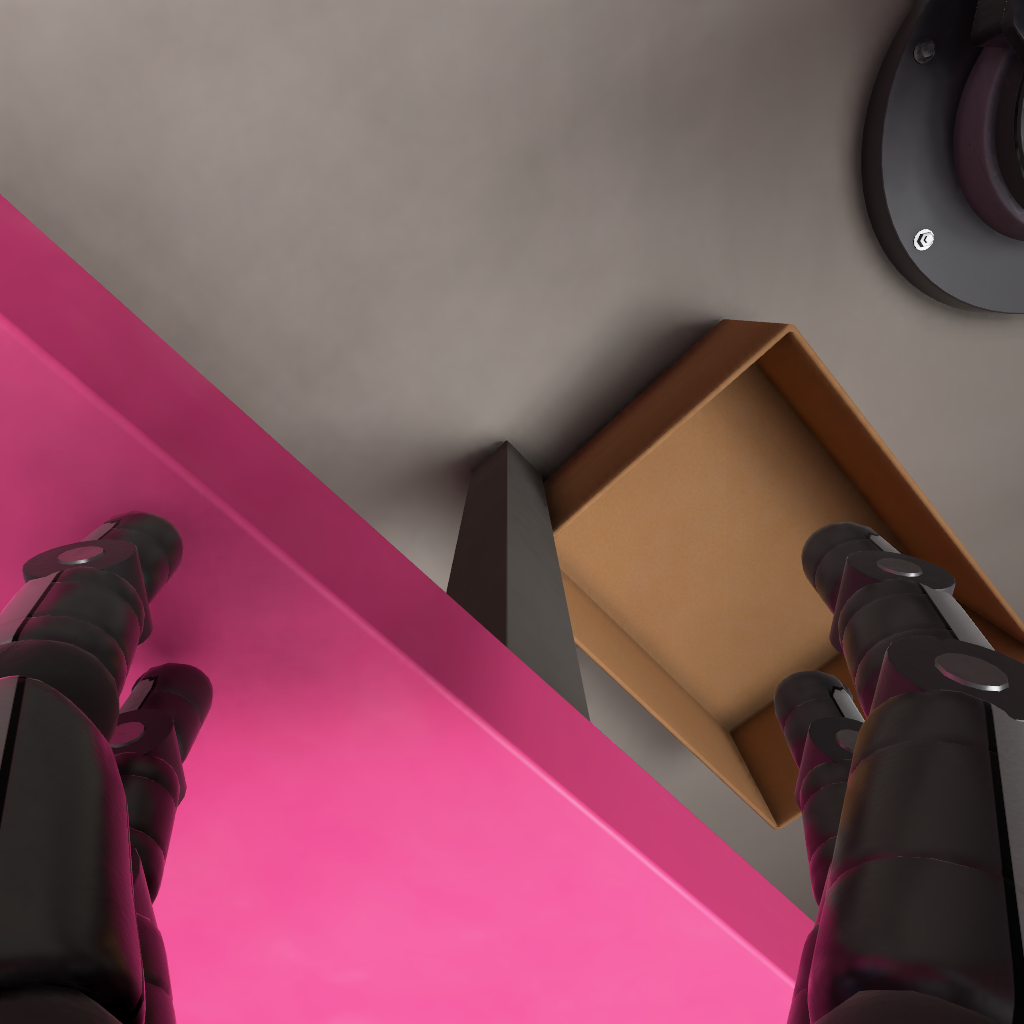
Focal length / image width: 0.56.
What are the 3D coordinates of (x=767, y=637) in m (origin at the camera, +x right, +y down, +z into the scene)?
(0.446, 0.219, 1.041)

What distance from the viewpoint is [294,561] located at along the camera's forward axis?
5.84 inches

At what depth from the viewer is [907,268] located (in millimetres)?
828

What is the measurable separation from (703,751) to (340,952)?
799 mm

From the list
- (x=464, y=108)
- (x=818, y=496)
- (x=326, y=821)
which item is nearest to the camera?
(x=326, y=821)

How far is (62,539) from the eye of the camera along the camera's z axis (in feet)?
0.474

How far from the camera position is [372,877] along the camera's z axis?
18.2 cm

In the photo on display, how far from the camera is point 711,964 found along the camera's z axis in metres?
0.195

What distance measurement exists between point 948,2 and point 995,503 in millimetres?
700

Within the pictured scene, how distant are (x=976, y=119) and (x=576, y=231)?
490mm

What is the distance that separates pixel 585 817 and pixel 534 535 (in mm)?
458

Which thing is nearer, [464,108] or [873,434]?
[873,434]

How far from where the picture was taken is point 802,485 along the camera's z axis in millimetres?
950

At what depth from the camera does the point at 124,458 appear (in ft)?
0.453

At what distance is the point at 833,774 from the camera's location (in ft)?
0.354

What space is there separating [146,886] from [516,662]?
5.19 inches

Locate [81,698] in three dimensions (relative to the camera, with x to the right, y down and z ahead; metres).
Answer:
(-0.052, 0.022, 0.072)

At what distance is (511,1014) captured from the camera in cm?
20.3

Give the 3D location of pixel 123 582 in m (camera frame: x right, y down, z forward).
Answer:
(-0.064, 0.012, 0.098)

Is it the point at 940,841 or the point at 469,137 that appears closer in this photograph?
the point at 940,841

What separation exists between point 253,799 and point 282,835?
0.049ft

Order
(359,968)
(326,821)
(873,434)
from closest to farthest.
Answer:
(326,821) < (359,968) < (873,434)

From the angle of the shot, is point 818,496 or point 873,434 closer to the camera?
point 873,434
